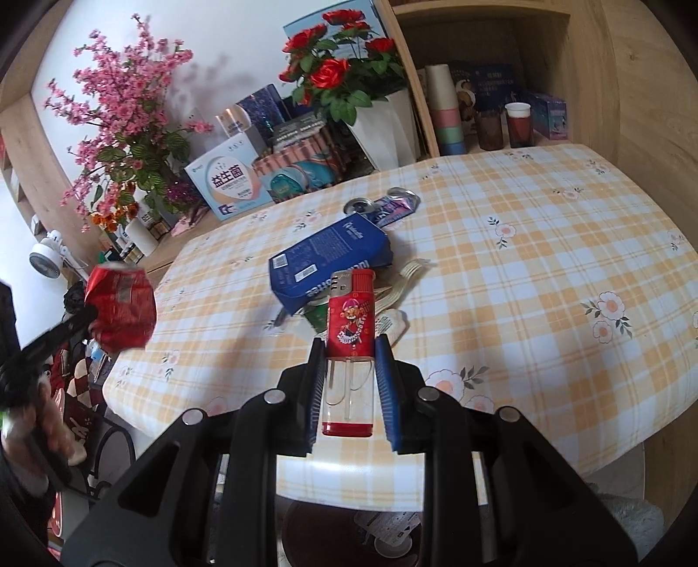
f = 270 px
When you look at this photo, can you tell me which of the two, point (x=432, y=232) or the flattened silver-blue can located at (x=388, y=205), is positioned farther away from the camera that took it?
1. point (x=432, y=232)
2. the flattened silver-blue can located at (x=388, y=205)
2
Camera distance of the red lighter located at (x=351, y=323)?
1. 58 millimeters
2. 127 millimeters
2
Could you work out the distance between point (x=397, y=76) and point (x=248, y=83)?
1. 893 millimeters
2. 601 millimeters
2
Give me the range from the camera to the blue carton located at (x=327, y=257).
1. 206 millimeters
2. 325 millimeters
2
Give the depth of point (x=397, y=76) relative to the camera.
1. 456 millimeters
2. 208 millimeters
1
